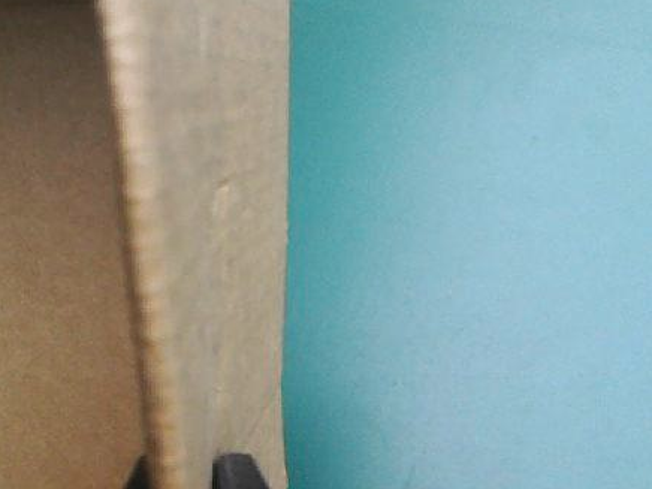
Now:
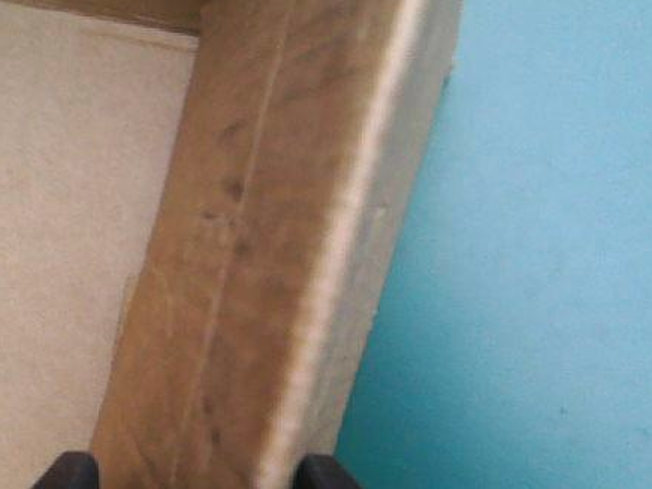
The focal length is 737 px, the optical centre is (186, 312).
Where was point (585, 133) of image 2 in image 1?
[620, 370]
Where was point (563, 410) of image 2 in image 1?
out of view
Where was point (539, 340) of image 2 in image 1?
[593, 466]
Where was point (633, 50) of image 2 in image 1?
[644, 336]
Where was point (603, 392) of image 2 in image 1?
out of view
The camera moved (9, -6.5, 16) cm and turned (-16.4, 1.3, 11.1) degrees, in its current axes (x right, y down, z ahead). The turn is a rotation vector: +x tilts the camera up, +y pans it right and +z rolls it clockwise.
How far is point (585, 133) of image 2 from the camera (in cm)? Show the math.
Match in image 1: (620, 370)
Lens distortion: small
Corrected for the turn = (620, 370) rotated by (16.4, -1.3, -11.1) degrees = (595, 72)
Disparity in y = 72 - 133 = -61 px
Pixels from centre = 72 - 312 = -240 px
Depth = (focal length * move down - pixels from centre * move ahead) / disparity = (737 * (-6.5) - (-240) * 16) / (-61) = (-4790.5 - (-3840)) / (-61) = -950.5 / (-61) = 15.6 cm
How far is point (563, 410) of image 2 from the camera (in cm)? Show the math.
Match in image 1: out of view, so can't triangulate
Depth by eye: about 15.6 cm
